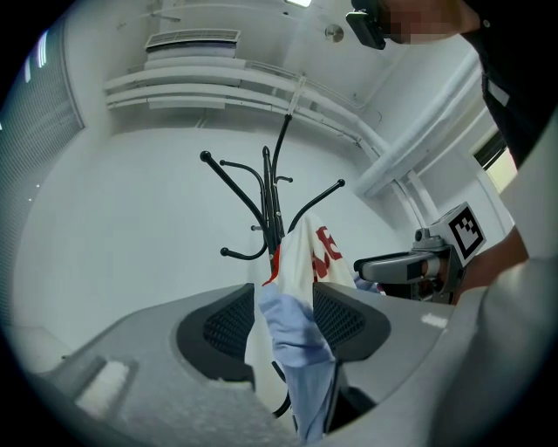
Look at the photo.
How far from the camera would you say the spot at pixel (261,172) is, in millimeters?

1004 millimetres

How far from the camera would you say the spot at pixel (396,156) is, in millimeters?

792 millimetres

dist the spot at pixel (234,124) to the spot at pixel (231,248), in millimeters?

1329 millimetres

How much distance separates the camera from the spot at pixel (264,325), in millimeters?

551 millimetres

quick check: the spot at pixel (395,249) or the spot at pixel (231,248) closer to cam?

the spot at pixel (231,248)

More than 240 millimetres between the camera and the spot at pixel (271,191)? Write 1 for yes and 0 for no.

1

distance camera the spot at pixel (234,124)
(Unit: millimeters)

1209 millimetres

